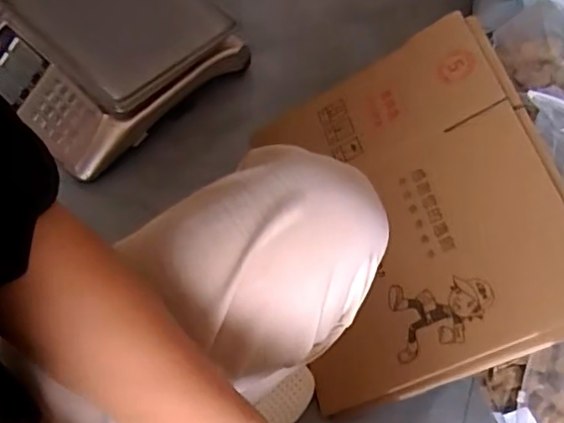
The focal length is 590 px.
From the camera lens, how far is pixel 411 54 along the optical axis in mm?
796

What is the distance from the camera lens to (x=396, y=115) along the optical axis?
80.5cm

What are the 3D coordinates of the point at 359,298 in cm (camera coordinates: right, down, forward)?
(5.8, 6.5, 43.4)

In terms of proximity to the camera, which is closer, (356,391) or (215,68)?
(356,391)

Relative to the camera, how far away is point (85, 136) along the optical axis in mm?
899

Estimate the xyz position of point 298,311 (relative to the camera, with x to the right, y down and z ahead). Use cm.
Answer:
(1.2, 6.8, 40.3)

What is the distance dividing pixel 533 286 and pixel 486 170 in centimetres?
15.6

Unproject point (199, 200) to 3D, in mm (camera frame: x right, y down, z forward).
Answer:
(-59, -8, 428)

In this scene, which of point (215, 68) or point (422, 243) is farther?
point (215, 68)

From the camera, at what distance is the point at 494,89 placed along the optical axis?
28.53 inches

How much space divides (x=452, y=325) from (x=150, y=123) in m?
0.516

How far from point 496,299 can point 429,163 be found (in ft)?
0.641

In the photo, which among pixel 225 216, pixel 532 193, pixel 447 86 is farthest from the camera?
pixel 447 86

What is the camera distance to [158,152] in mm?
913

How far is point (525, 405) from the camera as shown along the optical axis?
617 mm

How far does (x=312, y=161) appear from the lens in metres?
0.413

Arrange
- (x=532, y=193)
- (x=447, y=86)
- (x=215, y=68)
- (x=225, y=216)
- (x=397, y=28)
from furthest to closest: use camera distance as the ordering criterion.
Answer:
(x=397, y=28), (x=215, y=68), (x=447, y=86), (x=532, y=193), (x=225, y=216)

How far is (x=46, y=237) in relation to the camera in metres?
0.329

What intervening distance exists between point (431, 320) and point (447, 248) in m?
0.088

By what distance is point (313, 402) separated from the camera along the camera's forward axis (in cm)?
72.6

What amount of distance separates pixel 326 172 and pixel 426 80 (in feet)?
1.444

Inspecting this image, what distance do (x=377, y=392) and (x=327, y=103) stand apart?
16.35 inches

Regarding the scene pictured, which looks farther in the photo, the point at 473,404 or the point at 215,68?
the point at 215,68
